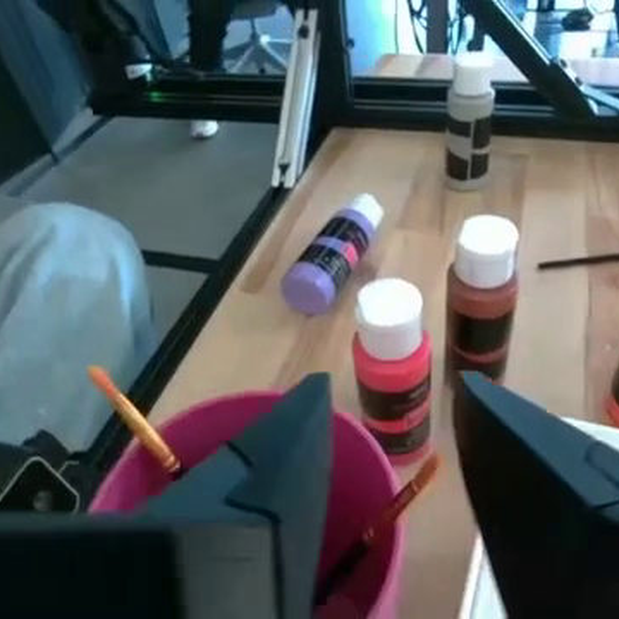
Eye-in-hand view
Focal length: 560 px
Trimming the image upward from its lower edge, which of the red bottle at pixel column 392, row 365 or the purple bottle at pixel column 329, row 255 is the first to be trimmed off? the red bottle
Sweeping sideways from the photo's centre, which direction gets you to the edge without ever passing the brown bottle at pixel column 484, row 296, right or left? left
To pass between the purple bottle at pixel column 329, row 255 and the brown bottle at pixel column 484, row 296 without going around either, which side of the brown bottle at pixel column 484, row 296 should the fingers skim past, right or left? left
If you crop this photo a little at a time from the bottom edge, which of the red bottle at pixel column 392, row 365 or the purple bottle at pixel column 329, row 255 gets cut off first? the red bottle
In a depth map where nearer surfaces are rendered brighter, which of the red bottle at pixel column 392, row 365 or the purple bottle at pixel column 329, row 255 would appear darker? the purple bottle
